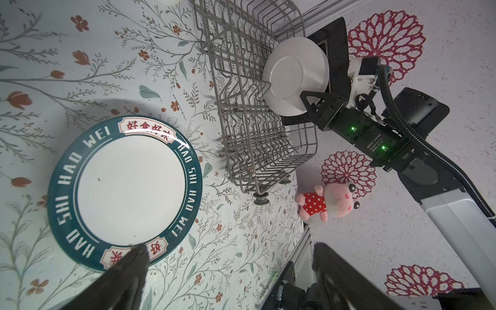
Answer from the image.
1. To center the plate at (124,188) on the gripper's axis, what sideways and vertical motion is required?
Left by 14 centimetres, down by 5 centimetres.
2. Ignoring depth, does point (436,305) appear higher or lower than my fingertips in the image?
Lower.
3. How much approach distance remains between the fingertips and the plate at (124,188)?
12 centimetres.
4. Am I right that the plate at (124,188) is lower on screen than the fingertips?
No.
